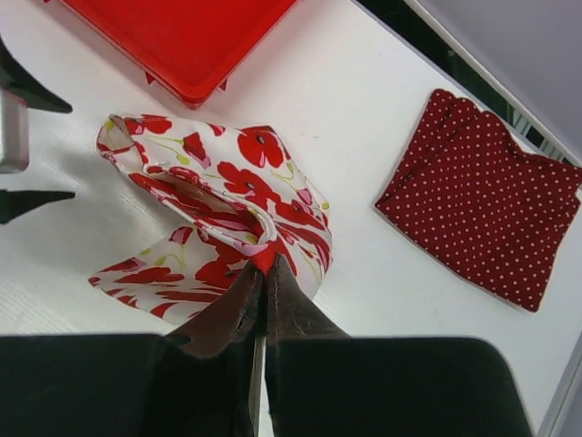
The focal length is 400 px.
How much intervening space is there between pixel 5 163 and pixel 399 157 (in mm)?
436

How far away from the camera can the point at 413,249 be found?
500 mm

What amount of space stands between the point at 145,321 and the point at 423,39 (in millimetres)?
533

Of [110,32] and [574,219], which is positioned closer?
[110,32]

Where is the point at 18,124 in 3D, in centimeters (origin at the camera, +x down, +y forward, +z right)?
(-4.8, 19.7, -14.0)

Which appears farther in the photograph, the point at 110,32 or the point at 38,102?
the point at 110,32

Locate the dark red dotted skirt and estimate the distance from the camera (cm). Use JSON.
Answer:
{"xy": [481, 211], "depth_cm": 51.3}

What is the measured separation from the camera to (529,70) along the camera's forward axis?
0.547 meters

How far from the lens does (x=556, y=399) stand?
537 millimetres

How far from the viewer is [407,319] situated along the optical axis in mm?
485

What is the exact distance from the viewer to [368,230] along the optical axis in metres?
0.489

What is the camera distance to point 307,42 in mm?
509

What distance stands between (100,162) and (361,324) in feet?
1.140

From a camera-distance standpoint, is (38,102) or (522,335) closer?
(38,102)

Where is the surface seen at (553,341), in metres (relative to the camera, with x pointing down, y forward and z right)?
(0.166, 0.536, 0.354)

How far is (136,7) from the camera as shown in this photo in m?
0.458

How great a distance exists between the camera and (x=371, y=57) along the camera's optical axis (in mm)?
529

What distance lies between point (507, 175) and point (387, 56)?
0.226 meters
